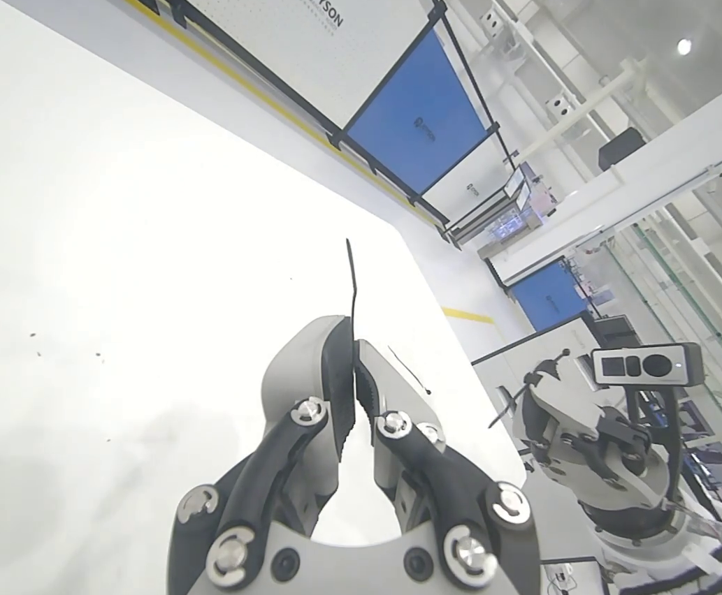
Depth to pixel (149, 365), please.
About 19.1 centimeters.
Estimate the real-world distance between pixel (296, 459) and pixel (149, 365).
I'd say 16.3 centimeters.
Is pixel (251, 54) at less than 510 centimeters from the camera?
Yep.
